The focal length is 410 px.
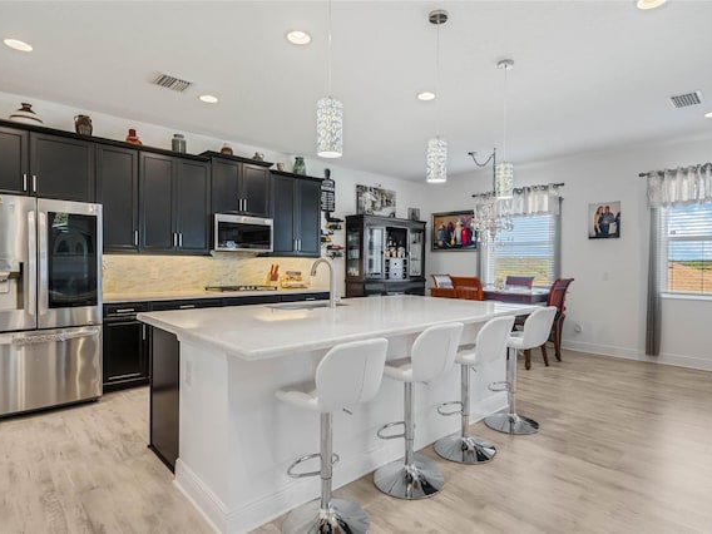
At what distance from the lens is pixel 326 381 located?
5.66 ft

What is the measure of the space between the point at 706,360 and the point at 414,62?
16.3 ft

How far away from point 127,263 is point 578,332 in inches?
235

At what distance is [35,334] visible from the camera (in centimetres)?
347

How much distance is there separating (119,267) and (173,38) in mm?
2660

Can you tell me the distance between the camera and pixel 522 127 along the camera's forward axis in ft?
15.1

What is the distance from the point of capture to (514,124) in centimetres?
451

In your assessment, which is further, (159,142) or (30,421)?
(159,142)

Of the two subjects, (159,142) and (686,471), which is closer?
(686,471)

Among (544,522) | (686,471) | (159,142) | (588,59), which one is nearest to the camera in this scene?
(544,522)

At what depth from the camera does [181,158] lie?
183 inches

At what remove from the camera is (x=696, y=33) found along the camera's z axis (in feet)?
8.70

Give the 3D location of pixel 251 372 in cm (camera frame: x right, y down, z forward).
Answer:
(-50, 51, 198)

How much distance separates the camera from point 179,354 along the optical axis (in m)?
2.33

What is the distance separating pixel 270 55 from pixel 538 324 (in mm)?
2807

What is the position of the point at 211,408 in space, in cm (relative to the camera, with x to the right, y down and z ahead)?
(-71, 69, 204)

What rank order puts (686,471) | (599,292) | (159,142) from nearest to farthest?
(686,471) → (159,142) → (599,292)

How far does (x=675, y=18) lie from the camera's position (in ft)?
8.18

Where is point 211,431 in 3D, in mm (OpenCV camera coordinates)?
(-712, 812, 2037)

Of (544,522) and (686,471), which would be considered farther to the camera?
(686,471)

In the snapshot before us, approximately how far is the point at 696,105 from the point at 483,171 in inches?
127

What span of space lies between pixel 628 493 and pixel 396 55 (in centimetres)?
314

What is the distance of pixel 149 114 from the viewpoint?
4.34 meters
